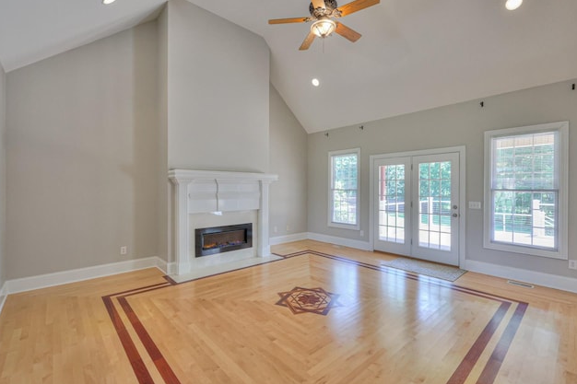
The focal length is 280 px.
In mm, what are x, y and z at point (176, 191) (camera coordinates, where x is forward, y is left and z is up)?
(4456, 1782, 15)

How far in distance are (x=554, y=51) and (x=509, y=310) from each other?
3.35 m

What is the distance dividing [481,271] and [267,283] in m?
3.52

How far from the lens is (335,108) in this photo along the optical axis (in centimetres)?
629

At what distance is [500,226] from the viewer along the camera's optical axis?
4483 millimetres

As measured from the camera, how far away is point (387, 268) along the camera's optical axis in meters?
4.91

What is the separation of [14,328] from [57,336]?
572 mm

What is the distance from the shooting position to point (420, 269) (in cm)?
484

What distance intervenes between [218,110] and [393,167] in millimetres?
3629

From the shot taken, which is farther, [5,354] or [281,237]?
[281,237]

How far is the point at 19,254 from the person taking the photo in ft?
12.4

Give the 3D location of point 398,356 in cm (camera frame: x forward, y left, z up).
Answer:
(239, -93, -140)

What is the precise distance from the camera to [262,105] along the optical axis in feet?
18.3

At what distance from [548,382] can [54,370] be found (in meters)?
3.75

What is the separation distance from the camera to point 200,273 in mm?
4548

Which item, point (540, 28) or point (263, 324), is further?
point (540, 28)

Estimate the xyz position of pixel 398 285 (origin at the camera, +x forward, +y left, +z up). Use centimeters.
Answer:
(410, -160, -135)

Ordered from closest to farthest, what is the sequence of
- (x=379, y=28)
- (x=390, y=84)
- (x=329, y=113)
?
(x=379, y=28) → (x=390, y=84) → (x=329, y=113)

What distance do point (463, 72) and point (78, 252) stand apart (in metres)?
6.47

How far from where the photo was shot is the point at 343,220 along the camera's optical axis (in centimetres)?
678

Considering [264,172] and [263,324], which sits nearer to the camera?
[263,324]

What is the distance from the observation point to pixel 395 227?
5773 millimetres

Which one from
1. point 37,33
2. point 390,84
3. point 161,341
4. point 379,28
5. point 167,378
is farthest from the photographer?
point 390,84
